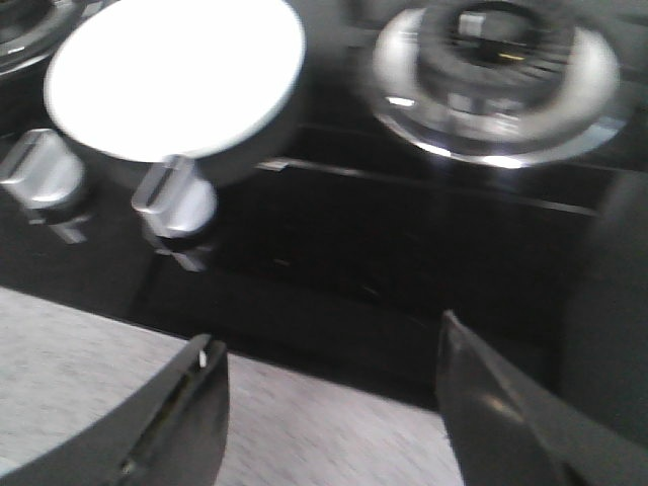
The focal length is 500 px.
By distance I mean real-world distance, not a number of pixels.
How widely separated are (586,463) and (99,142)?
0.332 m

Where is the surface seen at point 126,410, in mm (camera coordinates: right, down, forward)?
(-29, 27, 75)

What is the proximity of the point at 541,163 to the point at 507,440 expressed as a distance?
257 millimetres

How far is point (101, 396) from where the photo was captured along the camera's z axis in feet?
0.877

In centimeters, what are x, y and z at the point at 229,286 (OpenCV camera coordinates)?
(-5.3, 3.2, 28.8)

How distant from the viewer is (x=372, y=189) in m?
0.310

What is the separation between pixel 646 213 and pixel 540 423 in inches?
10.19

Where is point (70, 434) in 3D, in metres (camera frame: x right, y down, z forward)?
(-0.129, 0.105, 0.259)

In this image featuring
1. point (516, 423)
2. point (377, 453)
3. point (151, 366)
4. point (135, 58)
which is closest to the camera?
point (516, 423)

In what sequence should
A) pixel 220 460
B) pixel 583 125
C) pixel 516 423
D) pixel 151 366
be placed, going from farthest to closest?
pixel 583 125
pixel 151 366
pixel 220 460
pixel 516 423

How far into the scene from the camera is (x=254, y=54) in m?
0.381

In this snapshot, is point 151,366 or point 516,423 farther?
point 151,366

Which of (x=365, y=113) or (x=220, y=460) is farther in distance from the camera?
(x=365, y=113)

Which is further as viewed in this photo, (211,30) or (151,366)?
(211,30)

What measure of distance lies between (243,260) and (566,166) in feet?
0.660

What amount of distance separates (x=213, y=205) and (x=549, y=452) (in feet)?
0.841

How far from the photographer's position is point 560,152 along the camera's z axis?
0.301 meters

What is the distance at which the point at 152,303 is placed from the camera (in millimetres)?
289

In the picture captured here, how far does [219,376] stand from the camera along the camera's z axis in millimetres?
99

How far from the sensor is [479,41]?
0.324m

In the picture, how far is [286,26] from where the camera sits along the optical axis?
372 mm

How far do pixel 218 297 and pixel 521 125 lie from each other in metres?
0.211

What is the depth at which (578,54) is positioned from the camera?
309mm
